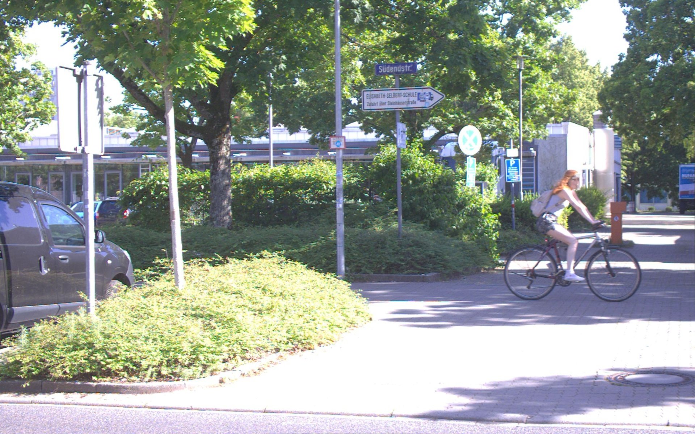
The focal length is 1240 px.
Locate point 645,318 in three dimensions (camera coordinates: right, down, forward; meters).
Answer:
(3.54, 1.24, 14.63)

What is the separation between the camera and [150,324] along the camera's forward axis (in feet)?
36.4

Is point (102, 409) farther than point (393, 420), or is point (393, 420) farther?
point (102, 409)

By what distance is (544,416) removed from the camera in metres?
9.32

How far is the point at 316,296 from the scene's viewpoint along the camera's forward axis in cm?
1350

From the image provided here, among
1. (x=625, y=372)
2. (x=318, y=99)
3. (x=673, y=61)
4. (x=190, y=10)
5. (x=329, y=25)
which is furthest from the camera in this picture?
(x=673, y=61)

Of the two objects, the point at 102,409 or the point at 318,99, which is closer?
the point at 102,409

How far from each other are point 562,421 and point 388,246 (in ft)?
34.5

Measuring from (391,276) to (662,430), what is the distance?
34.3 feet

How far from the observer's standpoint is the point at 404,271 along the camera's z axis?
1940 centimetres

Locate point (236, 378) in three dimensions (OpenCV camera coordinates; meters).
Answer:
(-0.94, 1.43, 10.74)

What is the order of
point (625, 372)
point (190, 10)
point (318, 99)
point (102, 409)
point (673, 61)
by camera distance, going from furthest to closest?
point (673, 61) > point (318, 99) > point (190, 10) > point (625, 372) > point (102, 409)

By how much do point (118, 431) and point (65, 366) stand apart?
5.97ft

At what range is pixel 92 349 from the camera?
1060cm

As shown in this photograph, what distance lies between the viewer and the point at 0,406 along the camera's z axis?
1023cm

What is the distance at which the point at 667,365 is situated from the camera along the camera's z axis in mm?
11337

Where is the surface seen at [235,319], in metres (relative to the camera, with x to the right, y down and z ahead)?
(-1.02, 0.99, 11.58)

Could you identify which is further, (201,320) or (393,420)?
(201,320)

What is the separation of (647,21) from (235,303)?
43089 millimetres

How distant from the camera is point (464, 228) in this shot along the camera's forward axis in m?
23.0

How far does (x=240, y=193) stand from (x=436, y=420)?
44.0 feet

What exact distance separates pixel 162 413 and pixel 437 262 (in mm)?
10445

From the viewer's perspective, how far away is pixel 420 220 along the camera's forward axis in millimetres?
22342
